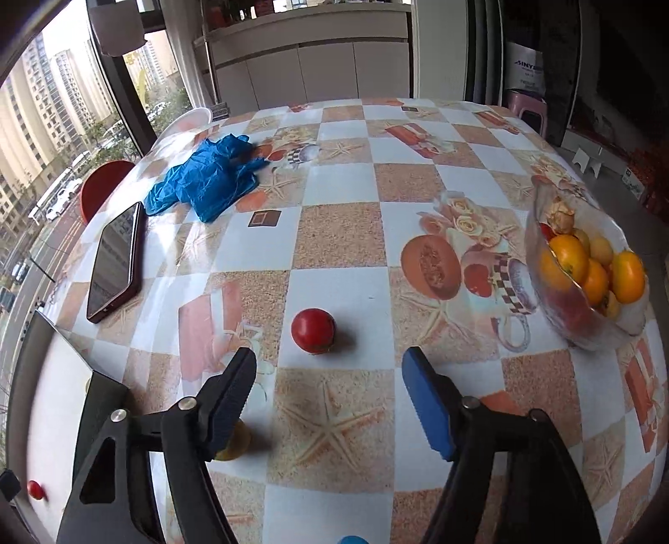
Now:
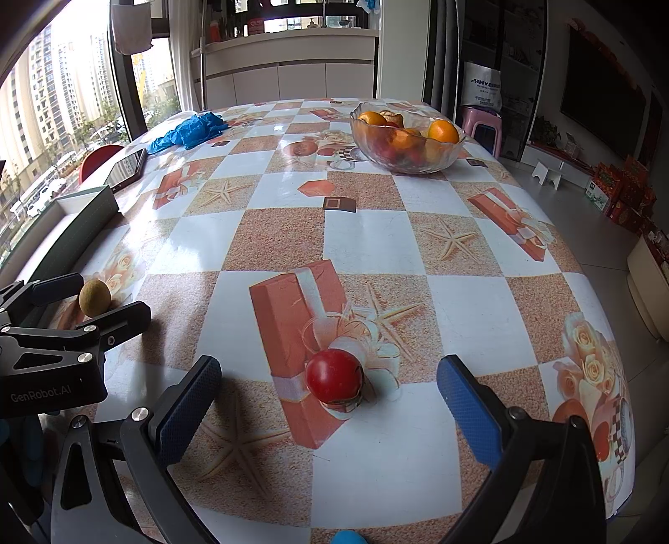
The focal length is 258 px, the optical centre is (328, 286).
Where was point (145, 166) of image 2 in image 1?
[143, 253]
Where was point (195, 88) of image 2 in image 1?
[205, 79]
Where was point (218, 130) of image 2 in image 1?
[251, 174]
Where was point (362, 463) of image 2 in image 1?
out of view
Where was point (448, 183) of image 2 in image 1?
[611, 345]
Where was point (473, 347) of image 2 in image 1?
out of view
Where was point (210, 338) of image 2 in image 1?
out of view
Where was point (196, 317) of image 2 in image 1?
out of view
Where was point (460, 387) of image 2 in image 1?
on the gripper
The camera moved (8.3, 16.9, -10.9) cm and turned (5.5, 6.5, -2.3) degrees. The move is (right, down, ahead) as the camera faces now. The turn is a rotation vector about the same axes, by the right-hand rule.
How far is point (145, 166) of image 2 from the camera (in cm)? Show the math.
Same point in image 1: (143, 253)
Lens distortion: too large to triangulate
Depth ≈ 30.1 cm
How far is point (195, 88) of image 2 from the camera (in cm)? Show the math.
Same point in image 1: (205, 79)
Lens distortion: too large to triangulate
Depth ≈ 112.2 cm
